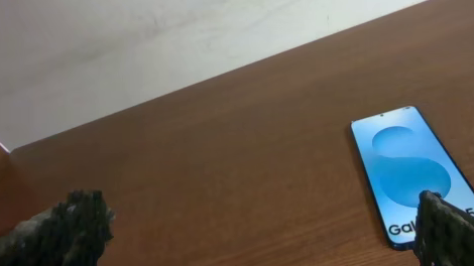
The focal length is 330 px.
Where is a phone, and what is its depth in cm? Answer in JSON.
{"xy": [409, 164], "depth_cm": 29.9}
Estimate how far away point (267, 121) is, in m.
0.45
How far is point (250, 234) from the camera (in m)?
0.30
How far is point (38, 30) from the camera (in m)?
0.57
